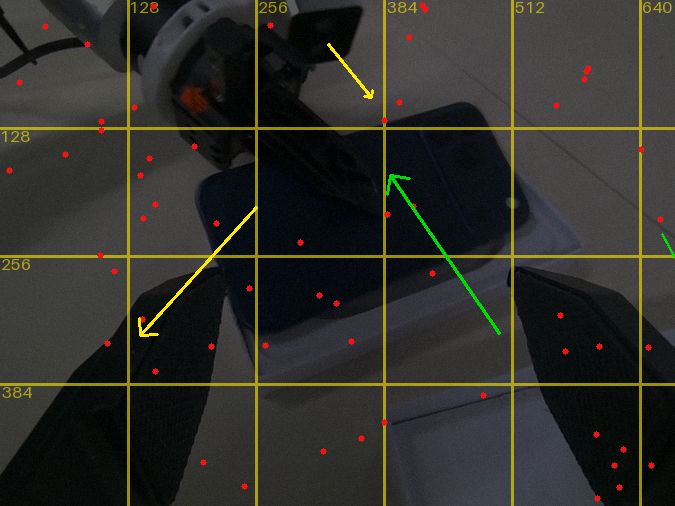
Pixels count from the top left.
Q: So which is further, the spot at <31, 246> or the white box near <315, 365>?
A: spot at <31, 246>
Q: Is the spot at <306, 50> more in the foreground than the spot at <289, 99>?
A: No.
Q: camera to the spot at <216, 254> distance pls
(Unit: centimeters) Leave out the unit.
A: 18.1
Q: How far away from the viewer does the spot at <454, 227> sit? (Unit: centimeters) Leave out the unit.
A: 19.6
